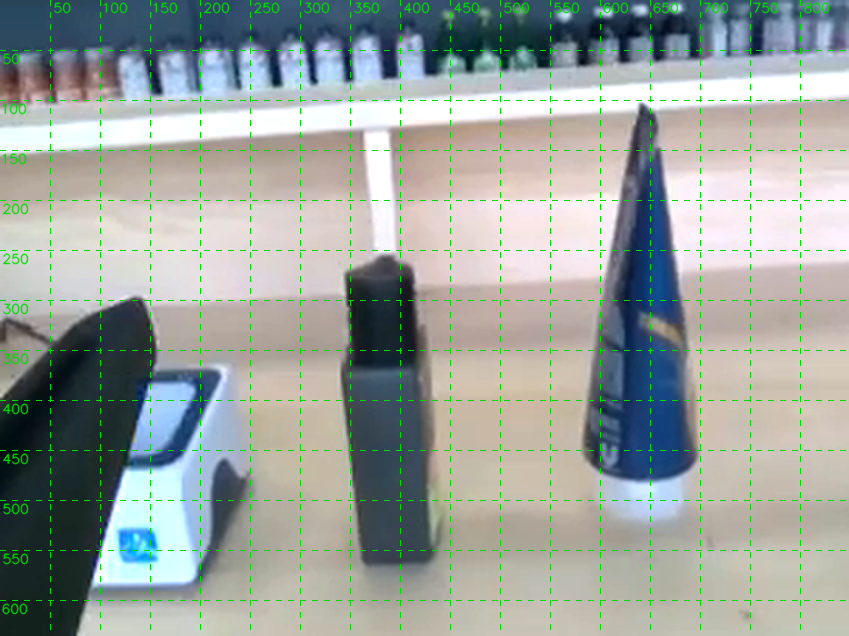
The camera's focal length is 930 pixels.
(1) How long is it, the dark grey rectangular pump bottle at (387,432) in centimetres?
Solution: 14.1cm
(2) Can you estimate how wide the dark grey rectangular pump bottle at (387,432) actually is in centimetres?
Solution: 3.7cm
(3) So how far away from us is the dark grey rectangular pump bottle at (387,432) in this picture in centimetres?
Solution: 39.9cm
